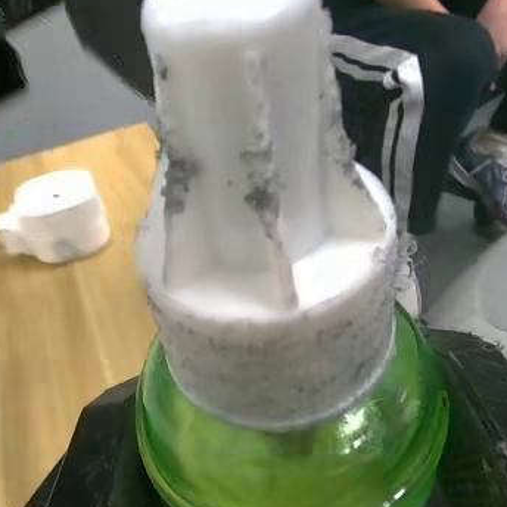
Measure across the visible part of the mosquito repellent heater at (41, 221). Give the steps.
Real size ≈ 6.5 cm
Edge pixels: (29, 179), (54, 264)
Apparent size = √((54 - 29)² + (264 - 179)²) = 89 px
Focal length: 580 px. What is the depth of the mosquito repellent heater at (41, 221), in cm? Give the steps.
Depth = focal length × real size / apparent size = 580 × 6.5 / 89 = 42.4 cm
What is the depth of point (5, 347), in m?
0.370
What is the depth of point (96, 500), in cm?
6.3
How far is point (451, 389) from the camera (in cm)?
7.2
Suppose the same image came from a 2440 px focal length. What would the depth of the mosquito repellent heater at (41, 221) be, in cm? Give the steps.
Depth = focal length × real size / apparent size = 2440 × 6.5 / 89 = 178.2 cm
